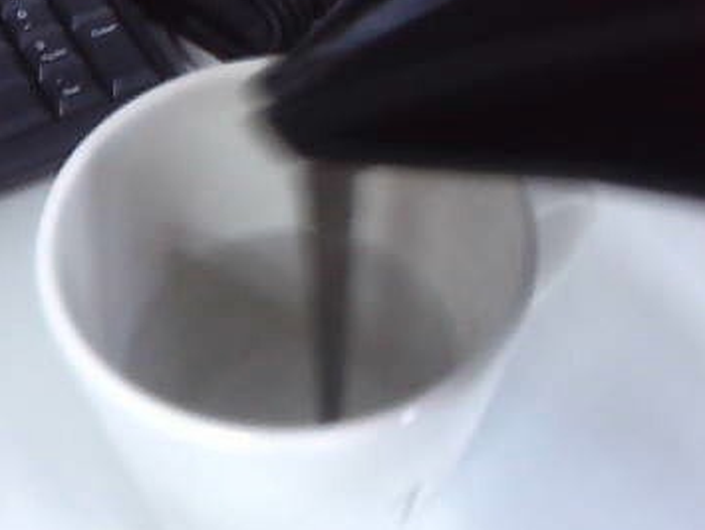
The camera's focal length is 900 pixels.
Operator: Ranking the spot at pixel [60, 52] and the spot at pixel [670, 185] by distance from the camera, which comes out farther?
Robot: The spot at pixel [60, 52]
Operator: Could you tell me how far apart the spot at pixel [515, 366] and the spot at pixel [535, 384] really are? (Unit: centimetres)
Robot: 0.8 cm
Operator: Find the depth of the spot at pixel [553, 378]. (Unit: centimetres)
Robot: 27.9 cm
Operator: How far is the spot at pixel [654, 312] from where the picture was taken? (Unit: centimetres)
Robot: 29.5 cm
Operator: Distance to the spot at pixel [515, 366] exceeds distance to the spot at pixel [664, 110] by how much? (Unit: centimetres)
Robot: 17.4 cm
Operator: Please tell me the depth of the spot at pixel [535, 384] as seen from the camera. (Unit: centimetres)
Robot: 27.8 cm
